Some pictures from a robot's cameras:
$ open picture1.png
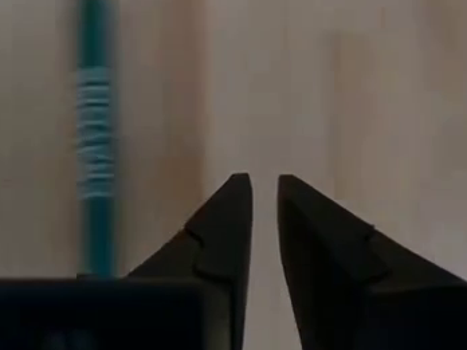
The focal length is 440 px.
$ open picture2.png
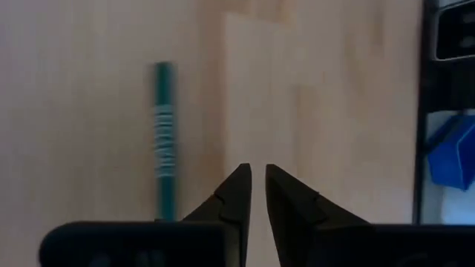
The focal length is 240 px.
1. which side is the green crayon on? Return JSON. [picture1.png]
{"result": "left"}
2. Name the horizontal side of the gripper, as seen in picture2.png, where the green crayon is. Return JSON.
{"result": "left"}
